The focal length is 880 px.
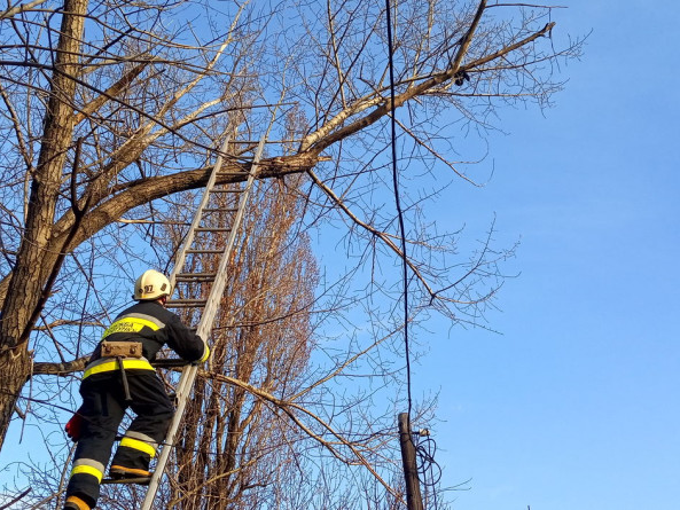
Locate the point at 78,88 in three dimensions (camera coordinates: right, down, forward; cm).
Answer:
(-170, -108, 568)

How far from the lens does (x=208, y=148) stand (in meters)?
3.63

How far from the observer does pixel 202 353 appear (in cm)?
508

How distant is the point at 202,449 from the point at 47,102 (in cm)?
580

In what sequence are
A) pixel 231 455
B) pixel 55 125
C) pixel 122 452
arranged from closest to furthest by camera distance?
1. pixel 122 452
2. pixel 55 125
3. pixel 231 455

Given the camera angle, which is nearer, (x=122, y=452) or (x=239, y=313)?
(x=122, y=452)

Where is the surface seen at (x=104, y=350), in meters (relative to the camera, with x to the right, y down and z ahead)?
(-1.27, 0.51, 4.73)

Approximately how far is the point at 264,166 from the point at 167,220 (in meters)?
1.17

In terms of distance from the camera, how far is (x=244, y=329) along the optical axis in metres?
10.9

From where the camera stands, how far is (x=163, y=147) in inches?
203

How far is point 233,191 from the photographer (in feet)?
20.5

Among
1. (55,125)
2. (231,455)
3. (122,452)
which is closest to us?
(122,452)

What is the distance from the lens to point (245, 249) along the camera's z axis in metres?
11.2

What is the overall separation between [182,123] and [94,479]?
2.19 meters

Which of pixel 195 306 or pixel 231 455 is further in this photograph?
pixel 231 455

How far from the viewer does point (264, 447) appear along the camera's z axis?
1042cm

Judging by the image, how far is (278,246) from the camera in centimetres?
1152

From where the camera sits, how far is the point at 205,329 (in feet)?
17.9

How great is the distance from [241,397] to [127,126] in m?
5.62

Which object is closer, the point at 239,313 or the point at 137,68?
the point at 137,68

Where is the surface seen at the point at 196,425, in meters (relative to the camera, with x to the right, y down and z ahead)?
(-1.64, 1.96, 10.04)

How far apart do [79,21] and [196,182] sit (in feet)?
4.55

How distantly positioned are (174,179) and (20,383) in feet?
5.96
